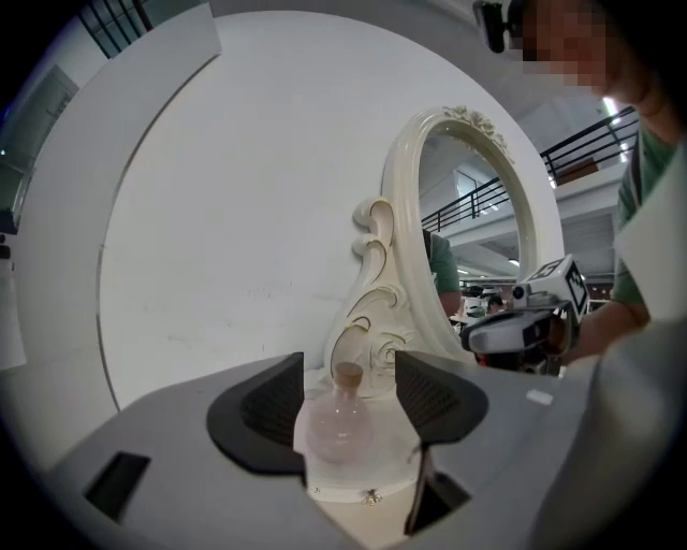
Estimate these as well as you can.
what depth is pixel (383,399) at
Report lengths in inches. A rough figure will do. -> 9 inches
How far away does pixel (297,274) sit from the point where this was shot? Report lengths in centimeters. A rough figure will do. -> 24 centimeters
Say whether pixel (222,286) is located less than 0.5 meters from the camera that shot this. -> yes
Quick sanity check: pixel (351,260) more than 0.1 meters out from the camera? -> yes
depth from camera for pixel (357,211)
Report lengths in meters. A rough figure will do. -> 0.24 meters
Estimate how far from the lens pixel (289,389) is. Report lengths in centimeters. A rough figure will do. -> 7 centimeters
